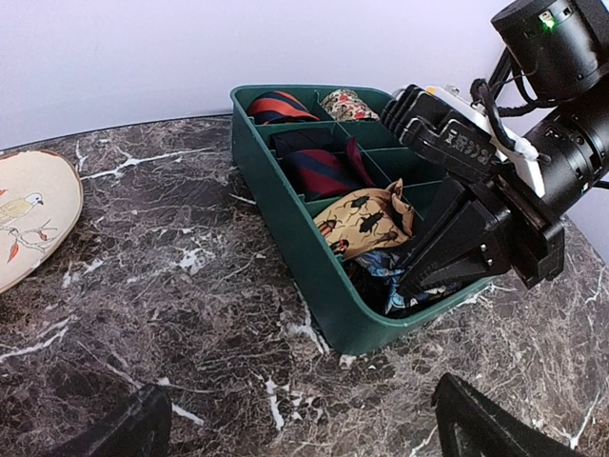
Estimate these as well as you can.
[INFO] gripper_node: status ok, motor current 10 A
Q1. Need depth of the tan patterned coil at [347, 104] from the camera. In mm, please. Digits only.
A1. 383

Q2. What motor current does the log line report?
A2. 10 A

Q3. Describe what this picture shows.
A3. A black robotic hand reaches into a green divided organizer holding rolled patterned fabrics, with a bird-decorated plate off to the left.

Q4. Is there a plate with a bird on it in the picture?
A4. Yes, at the left edge.

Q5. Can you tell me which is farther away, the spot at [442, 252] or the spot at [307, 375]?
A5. spot at [307, 375]

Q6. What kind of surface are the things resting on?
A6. They are on a dark, marble-patterned surface with white veins.

